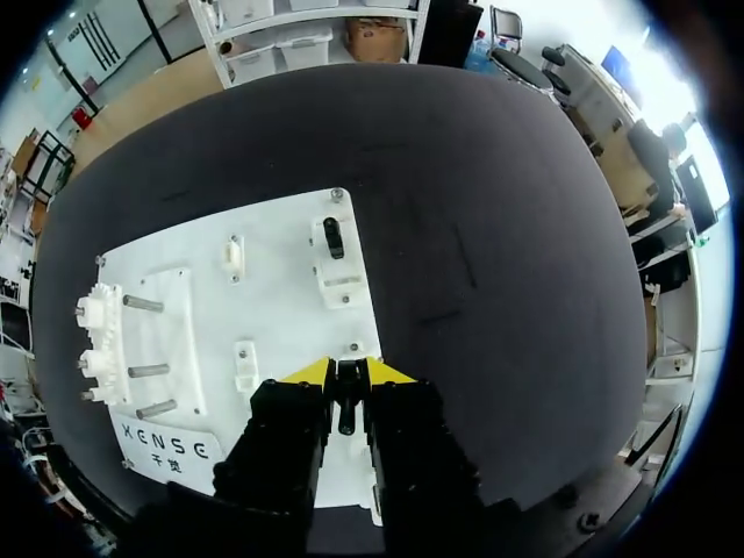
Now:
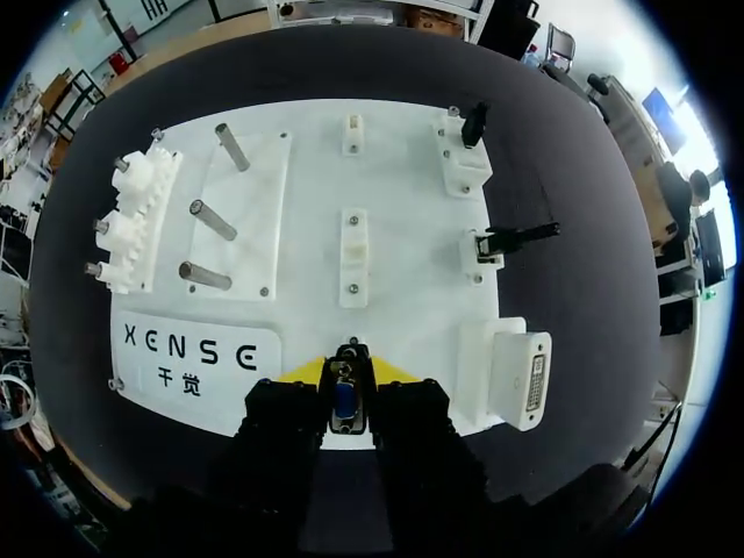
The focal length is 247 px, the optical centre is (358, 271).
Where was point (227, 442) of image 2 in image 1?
[208, 501]
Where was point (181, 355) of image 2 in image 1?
[162, 447]
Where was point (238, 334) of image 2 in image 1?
[191, 435]
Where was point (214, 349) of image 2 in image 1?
[180, 444]
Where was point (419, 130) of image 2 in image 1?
[298, 234]
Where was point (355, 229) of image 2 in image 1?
[245, 361]
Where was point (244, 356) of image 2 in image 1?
[199, 449]
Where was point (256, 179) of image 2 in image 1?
[170, 319]
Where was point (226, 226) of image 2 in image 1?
[158, 368]
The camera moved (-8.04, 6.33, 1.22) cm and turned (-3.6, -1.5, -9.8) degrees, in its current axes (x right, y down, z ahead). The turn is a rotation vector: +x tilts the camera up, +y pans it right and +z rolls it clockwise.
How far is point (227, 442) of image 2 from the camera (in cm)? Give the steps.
Same point in image 1: (208, 501)
Lens distortion: too large to triangulate
Estimated depth ≈ 11.9 cm
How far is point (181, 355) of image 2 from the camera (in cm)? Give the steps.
Same point in image 1: (162, 447)
Lens distortion: too large to triangulate
Estimated depth ≈ 12.3 cm
